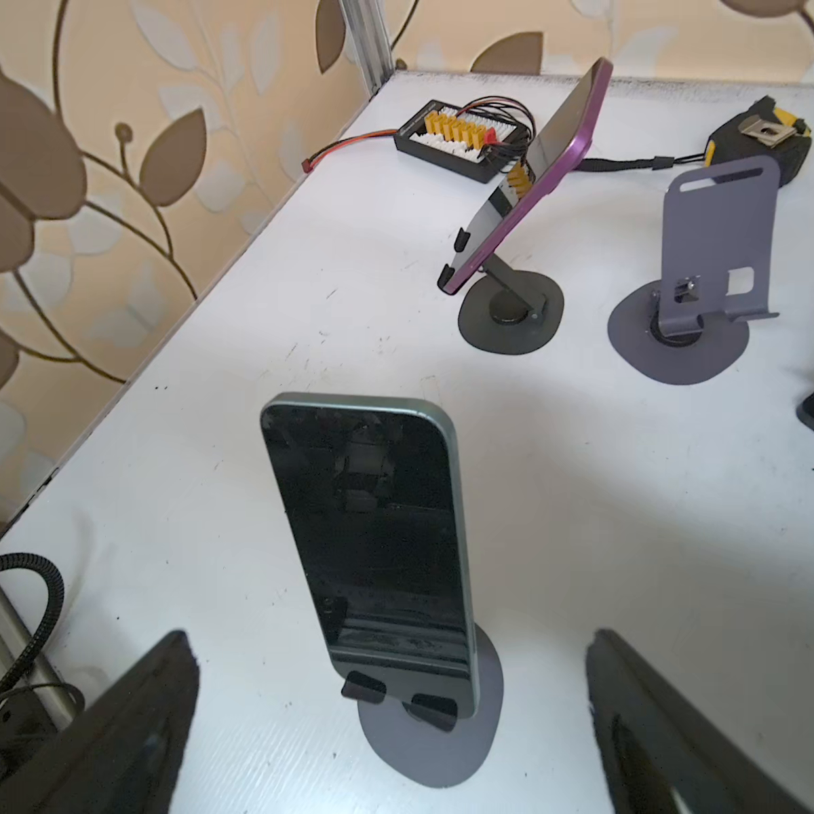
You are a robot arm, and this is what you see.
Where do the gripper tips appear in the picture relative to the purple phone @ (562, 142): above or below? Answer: The gripper tips appear below the purple phone @ (562, 142) in the picture.
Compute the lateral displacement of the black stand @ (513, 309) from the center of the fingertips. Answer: 10.2 cm right or so.
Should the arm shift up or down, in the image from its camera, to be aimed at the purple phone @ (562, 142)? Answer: The answer is up.
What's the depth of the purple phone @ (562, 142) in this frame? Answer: I'd estimate 23.1 cm.
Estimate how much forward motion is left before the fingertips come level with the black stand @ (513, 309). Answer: 29.7 cm or so.
